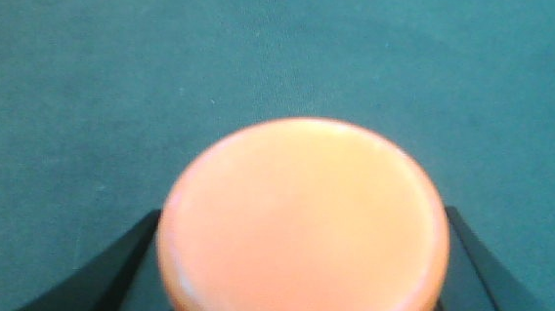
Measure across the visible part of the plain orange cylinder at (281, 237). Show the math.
True size ~ 4.6 cm
Edge pixels: (158, 237), (448, 237)
Size in pixels = 448 - 158 = 290 px
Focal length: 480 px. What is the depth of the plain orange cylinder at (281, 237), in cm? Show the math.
Depth = focal length * true size / size in pixels = 480 * 4.6 / 290 = 7.6 cm
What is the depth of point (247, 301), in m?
0.07
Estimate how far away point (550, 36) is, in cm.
56.6
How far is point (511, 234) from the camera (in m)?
0.41
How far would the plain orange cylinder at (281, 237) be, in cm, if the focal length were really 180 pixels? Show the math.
Depth = focal length * true size / size in pixels = 180 * 4.6 / 290 = 2.9 cm
